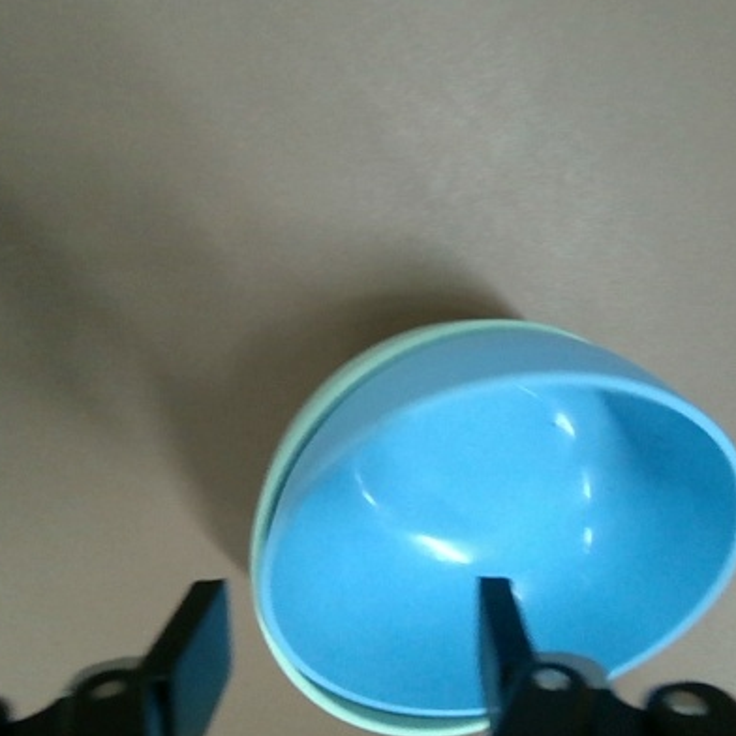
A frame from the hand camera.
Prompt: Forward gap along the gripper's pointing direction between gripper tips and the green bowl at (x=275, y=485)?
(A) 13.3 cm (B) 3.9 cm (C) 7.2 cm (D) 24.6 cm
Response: B

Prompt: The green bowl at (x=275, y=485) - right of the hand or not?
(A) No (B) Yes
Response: A

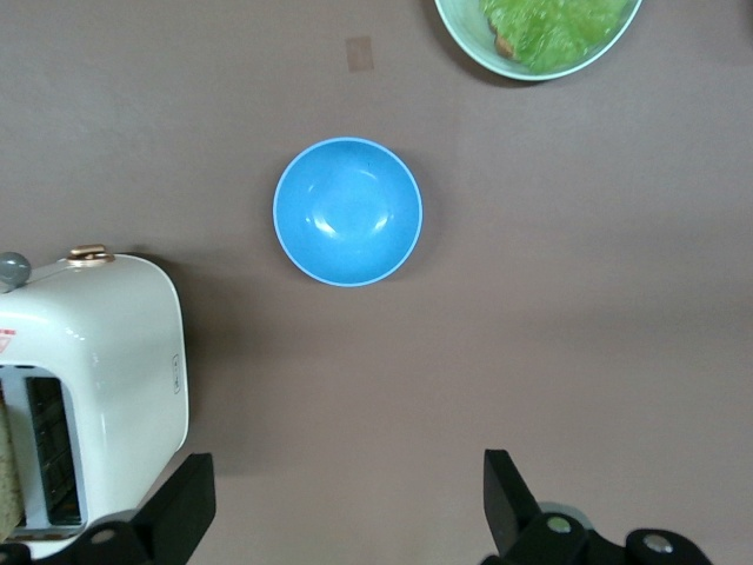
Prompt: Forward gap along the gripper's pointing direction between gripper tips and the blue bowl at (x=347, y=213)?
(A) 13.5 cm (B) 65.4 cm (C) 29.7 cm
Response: C

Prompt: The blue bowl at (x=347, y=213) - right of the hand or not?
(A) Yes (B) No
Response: B

